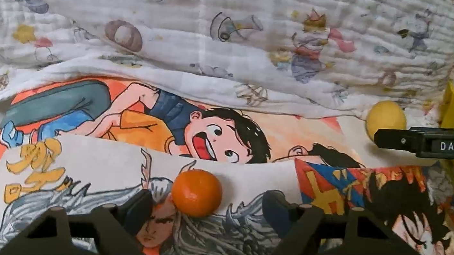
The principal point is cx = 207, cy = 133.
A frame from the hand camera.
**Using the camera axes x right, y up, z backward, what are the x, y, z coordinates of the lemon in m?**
(0.212, 0.018, -0.226)

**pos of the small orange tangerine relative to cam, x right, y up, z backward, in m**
(-0.007, -0.036, -0.150)

